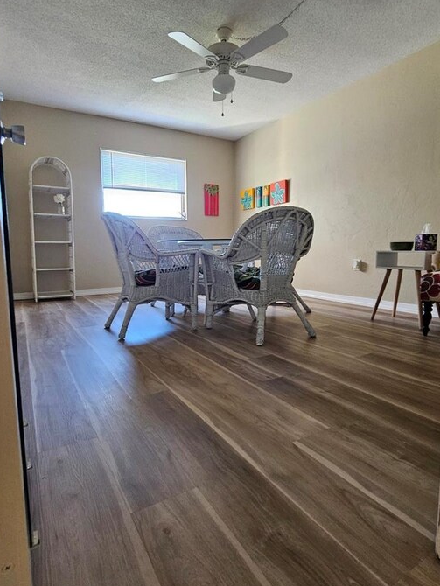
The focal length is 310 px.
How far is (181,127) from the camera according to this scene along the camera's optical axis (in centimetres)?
455

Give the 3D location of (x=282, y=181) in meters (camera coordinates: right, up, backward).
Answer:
(0.86, 1.59, -4.43)

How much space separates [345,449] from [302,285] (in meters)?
3.53

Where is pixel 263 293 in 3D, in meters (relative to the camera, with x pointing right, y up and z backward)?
(0.27, 0.00, -1.98)

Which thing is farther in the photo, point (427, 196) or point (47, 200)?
point (47, 200)

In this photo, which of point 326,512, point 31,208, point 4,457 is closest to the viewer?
point 4,457

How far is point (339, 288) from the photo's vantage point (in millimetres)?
3848

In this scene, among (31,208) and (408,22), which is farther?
(31,208)

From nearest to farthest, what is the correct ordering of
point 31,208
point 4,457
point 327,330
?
point 4,457, point 327,330, point 31,208

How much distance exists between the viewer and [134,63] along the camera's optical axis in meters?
2.84

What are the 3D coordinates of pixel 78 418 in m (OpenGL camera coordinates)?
(-0.51, -0.44, -1.09)

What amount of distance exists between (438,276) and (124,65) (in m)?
3.22

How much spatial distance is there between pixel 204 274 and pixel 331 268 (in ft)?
7.28

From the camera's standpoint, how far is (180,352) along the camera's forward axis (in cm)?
184

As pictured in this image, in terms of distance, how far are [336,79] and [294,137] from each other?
0.93 m

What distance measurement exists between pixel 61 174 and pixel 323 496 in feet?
14.6

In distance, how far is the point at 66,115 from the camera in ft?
12.7

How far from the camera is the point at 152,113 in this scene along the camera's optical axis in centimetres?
401

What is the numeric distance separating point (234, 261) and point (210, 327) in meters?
0.65

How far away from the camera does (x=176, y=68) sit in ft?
9.74

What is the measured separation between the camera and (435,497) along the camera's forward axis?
777 millimetres

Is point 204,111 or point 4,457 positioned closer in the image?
point 4,457

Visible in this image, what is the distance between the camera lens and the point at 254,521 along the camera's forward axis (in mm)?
687
